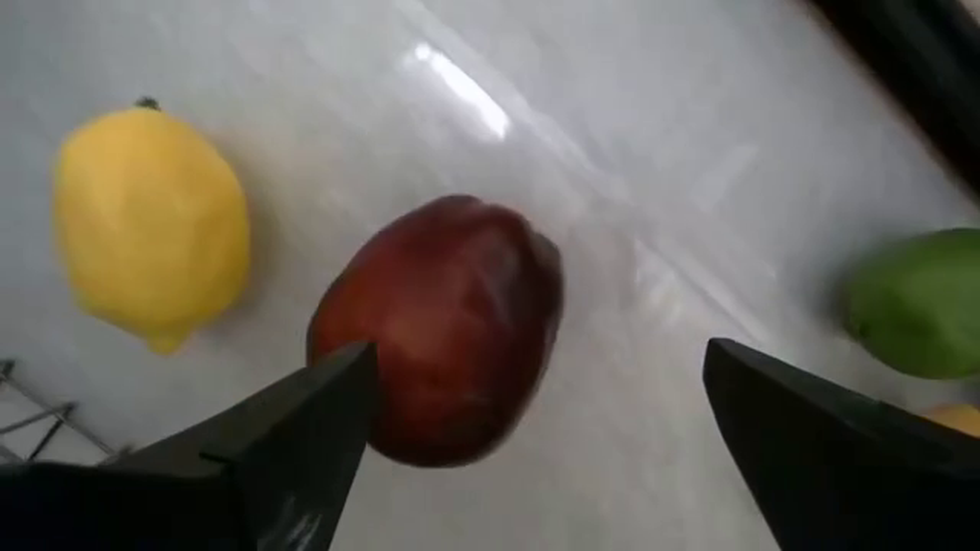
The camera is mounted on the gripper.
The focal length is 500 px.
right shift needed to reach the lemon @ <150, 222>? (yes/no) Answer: No
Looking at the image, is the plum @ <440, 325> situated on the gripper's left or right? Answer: Left.
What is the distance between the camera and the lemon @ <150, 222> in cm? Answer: Maybe 12.8 centimetres.
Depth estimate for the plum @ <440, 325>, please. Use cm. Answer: Close to 11.1 centimetres.
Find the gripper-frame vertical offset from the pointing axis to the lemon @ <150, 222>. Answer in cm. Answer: It's 2.4 centimetres up.
